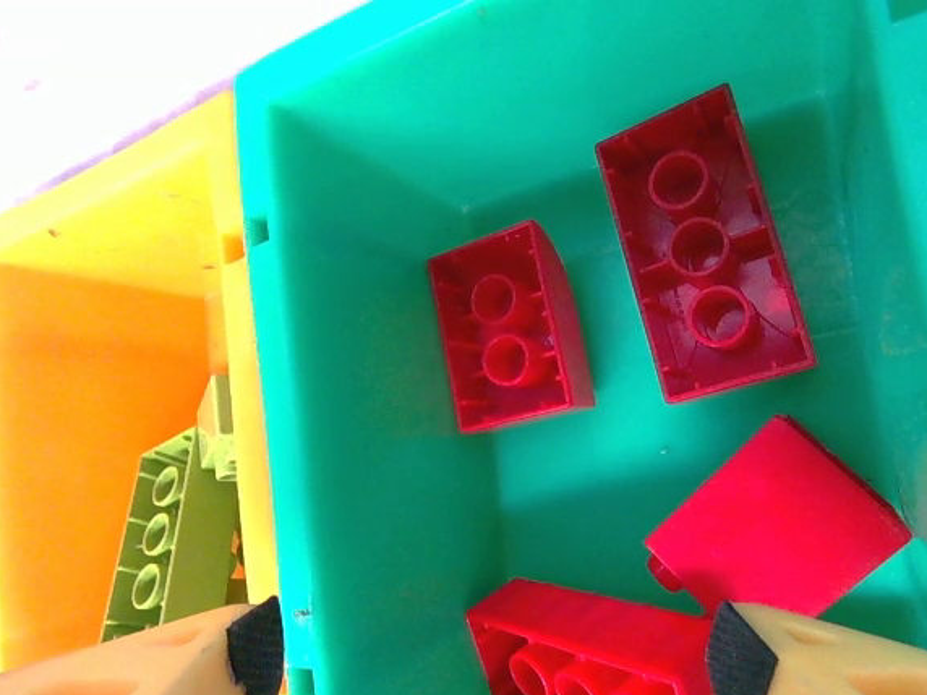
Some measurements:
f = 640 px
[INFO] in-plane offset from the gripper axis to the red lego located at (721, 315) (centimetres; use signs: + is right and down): [5.2, -2.6]
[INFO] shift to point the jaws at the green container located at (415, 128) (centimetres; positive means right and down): [-1.7, -6.4]
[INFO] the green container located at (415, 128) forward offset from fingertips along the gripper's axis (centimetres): 9.0
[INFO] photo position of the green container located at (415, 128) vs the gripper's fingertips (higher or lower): higher
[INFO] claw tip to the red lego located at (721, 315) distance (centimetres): 9.0
